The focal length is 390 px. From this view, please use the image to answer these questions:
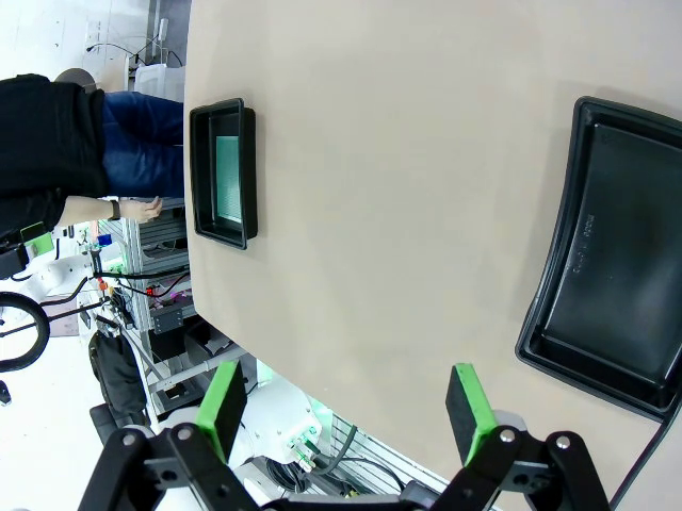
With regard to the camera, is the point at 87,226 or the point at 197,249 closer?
the point at 197,249

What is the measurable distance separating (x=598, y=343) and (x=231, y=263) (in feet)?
1.594

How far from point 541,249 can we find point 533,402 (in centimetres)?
13.4

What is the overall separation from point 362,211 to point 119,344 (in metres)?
1.647

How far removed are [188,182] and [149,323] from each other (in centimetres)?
123.7

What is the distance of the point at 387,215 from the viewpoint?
34.9cm

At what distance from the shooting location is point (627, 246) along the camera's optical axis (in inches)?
8.28

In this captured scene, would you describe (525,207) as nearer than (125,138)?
Yes

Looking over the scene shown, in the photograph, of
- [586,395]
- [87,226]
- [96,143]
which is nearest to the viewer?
[586,395]

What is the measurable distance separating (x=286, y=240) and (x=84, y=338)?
2611 millimetres

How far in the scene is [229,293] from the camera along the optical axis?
0.588m

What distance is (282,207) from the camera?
447 millimetres

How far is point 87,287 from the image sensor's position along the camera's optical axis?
1877 mm

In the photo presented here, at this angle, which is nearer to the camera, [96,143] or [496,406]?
[496,406]

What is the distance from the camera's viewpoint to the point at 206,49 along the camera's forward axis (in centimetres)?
49.3

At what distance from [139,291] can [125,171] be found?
0.685 meters

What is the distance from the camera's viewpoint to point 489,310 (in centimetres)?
29.9

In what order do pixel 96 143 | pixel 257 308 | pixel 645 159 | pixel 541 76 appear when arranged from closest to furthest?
pixel 645 159, pixel 541 76, pixel 257 308, pixel 96 143

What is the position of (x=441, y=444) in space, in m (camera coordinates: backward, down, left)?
(-0.363, 0.188, -0.107)

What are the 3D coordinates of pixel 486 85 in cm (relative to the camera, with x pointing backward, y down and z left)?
(-25.4, -13.8, -11.2)

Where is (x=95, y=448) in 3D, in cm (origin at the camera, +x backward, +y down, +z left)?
(-222.2, 137.7, 184.7)

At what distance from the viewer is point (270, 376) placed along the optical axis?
79.2cm

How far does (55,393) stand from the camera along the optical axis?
2153mm
